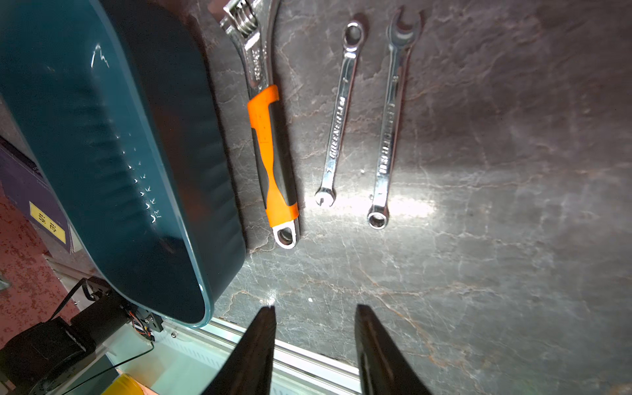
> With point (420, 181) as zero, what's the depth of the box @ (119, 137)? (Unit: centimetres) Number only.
9.4
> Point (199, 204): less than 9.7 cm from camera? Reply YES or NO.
NO
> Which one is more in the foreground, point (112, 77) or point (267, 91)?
point (267, 91)
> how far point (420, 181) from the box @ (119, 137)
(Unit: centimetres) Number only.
29.3
